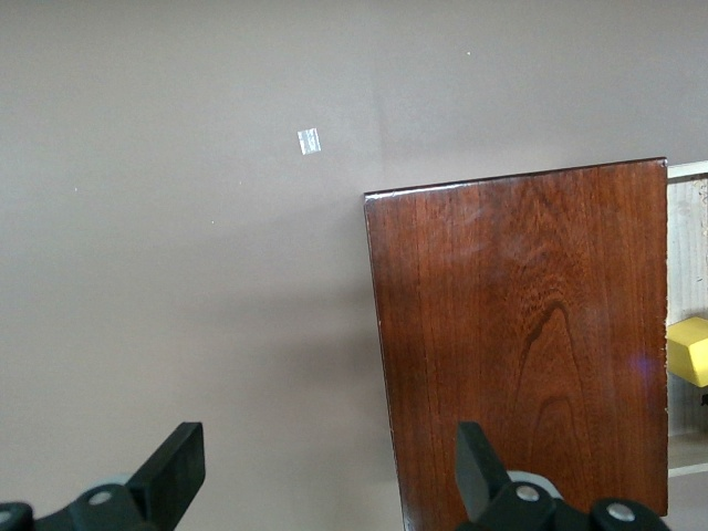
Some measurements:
Q: Say how far point (x=257, y=132) is from point (x=419, y=193). Report lengths in centimeters.
A: 28.6
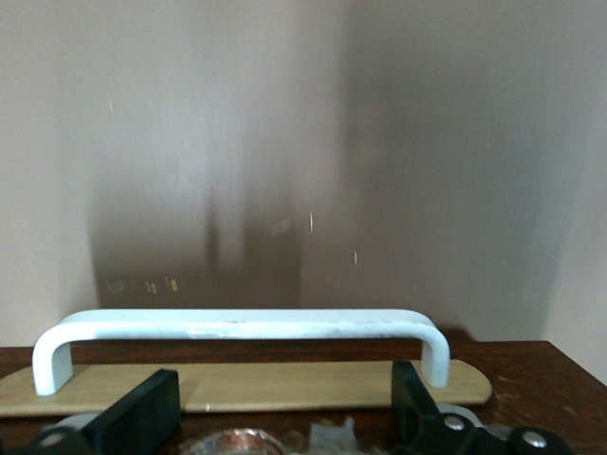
Q: Say how far point (x=63, y=351) is from point (x=195, y=193). Report lengths in centimeters.
A: 13.8
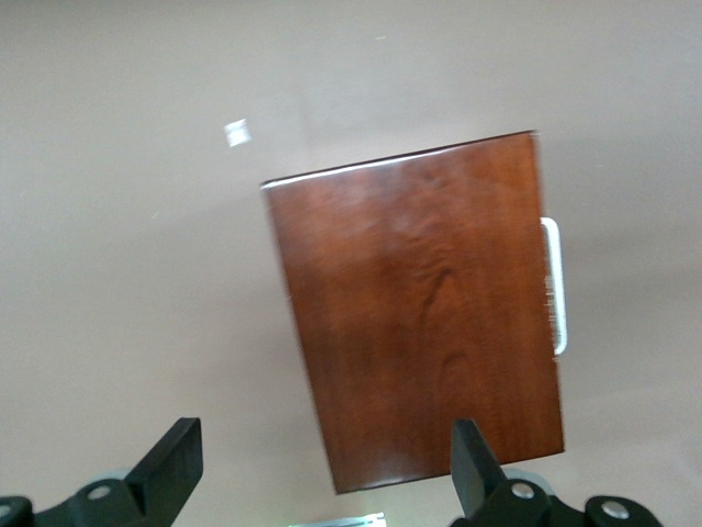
Q: Say how far point (x=625, y=367) is from point (x=436, y=242). Report lengths in centimeters.
A: 47.2
